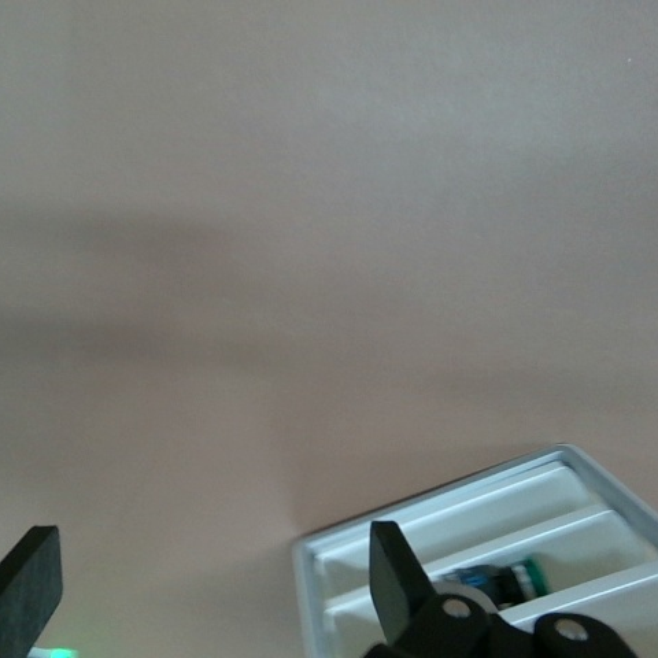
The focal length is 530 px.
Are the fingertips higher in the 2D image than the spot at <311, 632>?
yes

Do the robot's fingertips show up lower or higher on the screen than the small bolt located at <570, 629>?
higher

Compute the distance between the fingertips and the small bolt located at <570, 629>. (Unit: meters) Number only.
0.098

